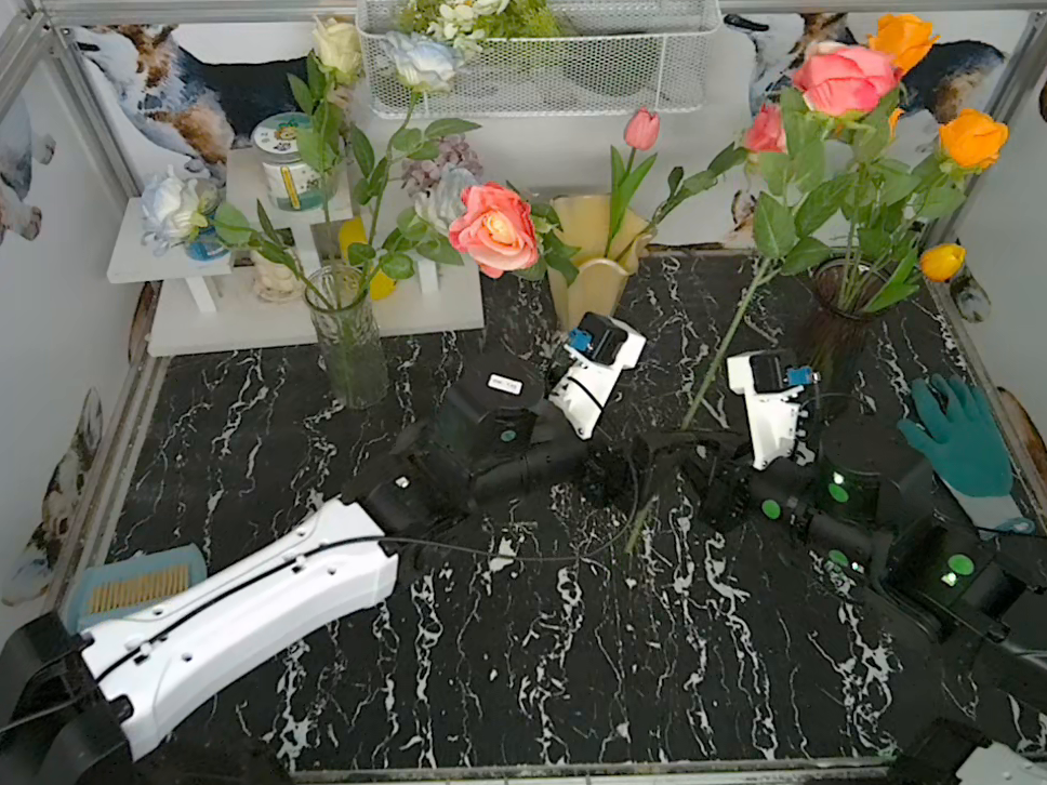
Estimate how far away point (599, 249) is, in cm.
101.8
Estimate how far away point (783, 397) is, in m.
0.636
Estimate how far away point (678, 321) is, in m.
1.168
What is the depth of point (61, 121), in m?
1.015
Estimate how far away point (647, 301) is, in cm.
119.7
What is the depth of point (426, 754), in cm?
80.3
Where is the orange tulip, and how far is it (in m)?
(940, 264), 0.807 m
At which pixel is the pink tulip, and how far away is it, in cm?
(640, 130), 90.5 cm
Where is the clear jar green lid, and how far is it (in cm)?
(288, 178), 93.4 cm
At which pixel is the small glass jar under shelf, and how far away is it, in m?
(270, 283), 1.180 m
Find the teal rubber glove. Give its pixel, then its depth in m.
(957, 424), 1.031 m
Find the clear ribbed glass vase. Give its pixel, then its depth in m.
(357, 369), 1.011 m
